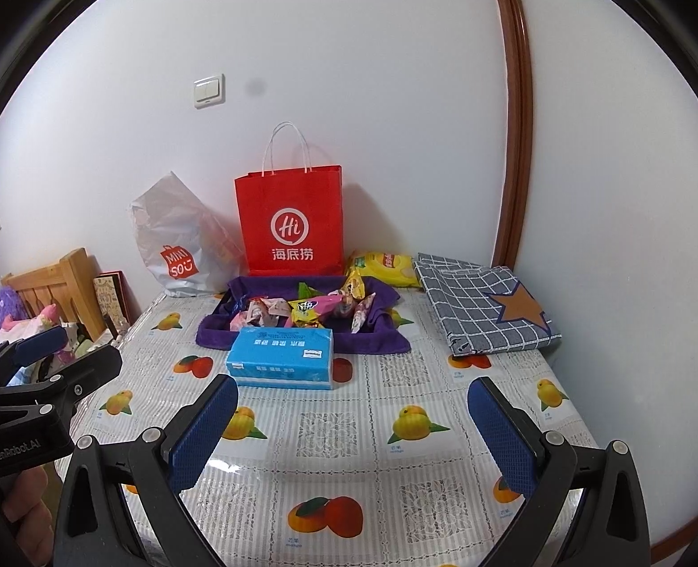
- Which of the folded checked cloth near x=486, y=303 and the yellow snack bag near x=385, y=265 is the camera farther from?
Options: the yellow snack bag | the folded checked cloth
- the yellow snack bag
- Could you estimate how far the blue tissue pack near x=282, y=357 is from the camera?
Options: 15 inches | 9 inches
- 15 inches
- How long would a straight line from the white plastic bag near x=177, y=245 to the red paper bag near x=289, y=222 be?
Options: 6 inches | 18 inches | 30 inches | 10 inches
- 10 inches
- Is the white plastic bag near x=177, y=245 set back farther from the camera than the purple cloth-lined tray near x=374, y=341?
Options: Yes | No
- Yes
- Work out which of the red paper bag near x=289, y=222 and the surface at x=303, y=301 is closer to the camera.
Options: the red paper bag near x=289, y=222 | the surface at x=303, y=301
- the surface at x=303, y=301
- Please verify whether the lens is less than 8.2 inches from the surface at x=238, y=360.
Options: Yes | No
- No
